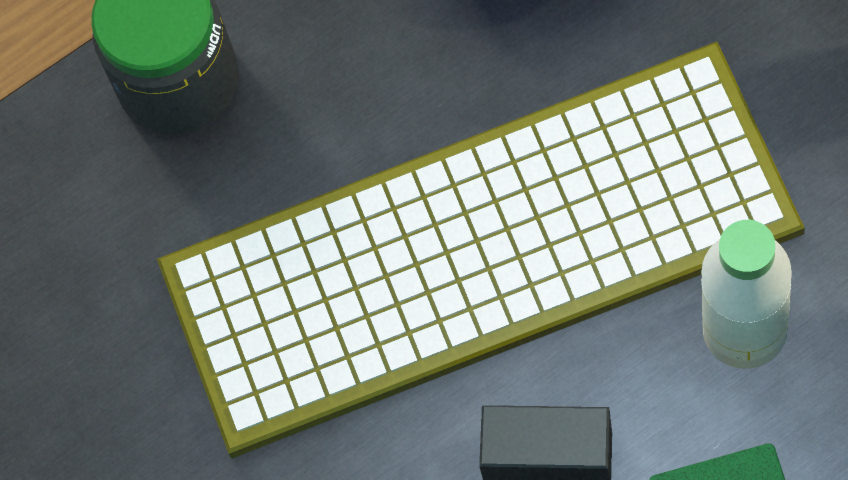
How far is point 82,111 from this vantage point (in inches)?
68.96

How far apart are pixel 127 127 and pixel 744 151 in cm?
37.3

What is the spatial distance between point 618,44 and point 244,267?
0.866 feet

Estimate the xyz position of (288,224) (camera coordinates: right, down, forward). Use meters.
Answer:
(-0.080, -0.009, 1.693)

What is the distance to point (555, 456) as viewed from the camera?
1.590 metres

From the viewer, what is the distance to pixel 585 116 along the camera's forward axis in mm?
1700

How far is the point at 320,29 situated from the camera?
69.14 inches

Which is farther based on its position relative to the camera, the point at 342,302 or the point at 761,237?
the point at 342,302

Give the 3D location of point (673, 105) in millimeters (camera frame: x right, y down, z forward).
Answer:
(147, -79, 1697)

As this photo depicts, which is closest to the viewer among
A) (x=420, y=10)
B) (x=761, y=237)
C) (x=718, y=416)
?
(x=761, y=237)

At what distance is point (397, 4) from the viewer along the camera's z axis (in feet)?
5.766

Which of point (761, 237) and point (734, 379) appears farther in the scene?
point (734, 379)

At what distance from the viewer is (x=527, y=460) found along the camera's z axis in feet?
5.220

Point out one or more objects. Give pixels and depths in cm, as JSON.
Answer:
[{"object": "jar", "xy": [166, 61], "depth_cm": 165.3}, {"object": "bottle", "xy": [746, 296], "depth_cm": 155.6}]

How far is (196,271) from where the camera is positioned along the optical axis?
5.537 ft

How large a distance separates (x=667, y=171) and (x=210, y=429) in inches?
12.06

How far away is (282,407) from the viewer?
5.420 ft

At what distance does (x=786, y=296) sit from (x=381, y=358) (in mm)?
242
